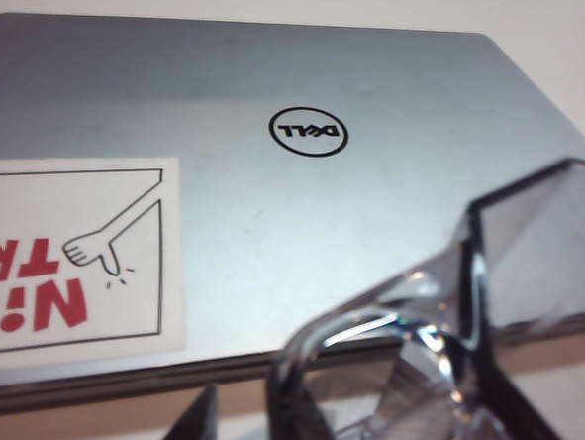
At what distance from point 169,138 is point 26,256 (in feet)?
0.261

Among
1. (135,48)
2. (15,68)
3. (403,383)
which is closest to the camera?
(403,383)

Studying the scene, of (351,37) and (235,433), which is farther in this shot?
(351,37)

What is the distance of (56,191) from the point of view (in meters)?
0.177

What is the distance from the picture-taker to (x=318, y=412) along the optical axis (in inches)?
5.94

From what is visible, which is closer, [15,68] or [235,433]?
[235,433]

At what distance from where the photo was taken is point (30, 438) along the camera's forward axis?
0.447ft

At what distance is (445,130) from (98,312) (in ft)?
0.624

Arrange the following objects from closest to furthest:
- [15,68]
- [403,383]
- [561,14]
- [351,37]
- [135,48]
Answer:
[403,383] → [15,68] → [135,48] → [351,37] → [561,14]

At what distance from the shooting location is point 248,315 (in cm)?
15.2

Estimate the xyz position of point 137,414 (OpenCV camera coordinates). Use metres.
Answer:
(-0.049, 0.062, 0.144)

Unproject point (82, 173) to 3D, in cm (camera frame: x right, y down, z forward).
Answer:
(-8.5, -1.9, 18.5)

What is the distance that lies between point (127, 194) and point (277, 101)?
0.098m

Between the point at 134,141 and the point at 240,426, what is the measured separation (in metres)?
0.128

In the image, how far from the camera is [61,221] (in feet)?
0.548

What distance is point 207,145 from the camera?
0.679 ft

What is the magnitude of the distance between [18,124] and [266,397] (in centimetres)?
15.8

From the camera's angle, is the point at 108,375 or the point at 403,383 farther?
the point at 403,383

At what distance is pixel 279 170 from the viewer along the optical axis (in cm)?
20.2

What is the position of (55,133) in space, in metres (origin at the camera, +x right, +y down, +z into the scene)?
(-0.103, -0.038, 0.199)

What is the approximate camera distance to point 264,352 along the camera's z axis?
14.6cm

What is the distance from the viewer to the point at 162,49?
0.850 ft

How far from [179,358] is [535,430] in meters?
0.125
